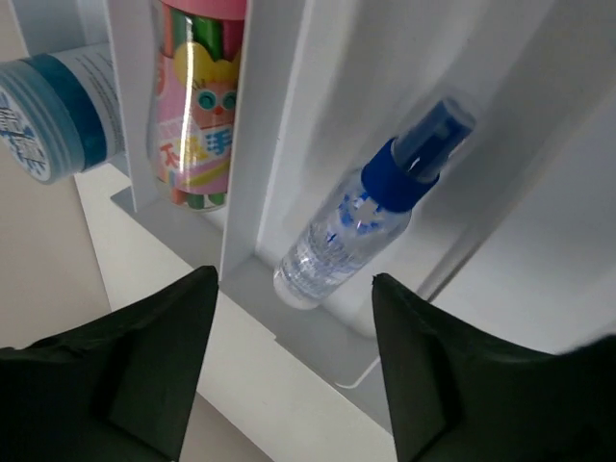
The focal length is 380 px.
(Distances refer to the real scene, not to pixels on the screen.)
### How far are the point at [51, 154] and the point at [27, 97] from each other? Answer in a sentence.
That's roughly 2.8 centimeters.

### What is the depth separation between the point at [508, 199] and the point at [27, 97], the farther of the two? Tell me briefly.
Just about 4.4 centimeters.

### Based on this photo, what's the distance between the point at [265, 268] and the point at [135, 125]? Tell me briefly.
Roughly 11.7 centimeters in a straight line.

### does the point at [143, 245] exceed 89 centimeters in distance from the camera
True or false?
False

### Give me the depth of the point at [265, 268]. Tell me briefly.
Estimated at 25.0 centimeters.

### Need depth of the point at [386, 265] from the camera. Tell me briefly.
18.9 centimeters.

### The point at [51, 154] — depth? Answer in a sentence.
The depth is 19.5 centimeters.

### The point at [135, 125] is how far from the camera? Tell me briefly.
22.0 centimeters, roughly.

